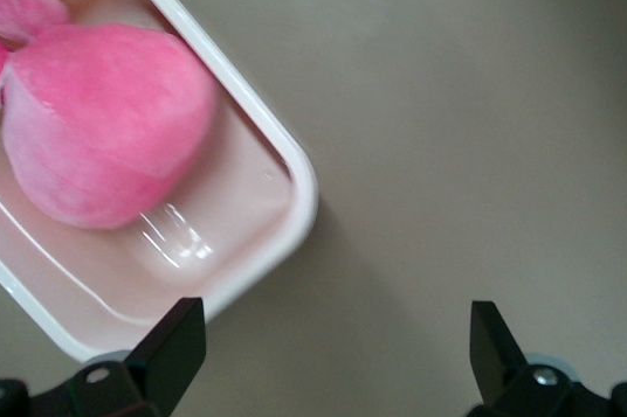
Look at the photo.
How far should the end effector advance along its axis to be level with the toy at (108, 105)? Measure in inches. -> It's 8.2 inches.
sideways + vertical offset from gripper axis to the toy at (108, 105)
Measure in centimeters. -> Move the gripper 20.0 centimeters left and 7.0 centimeters up.
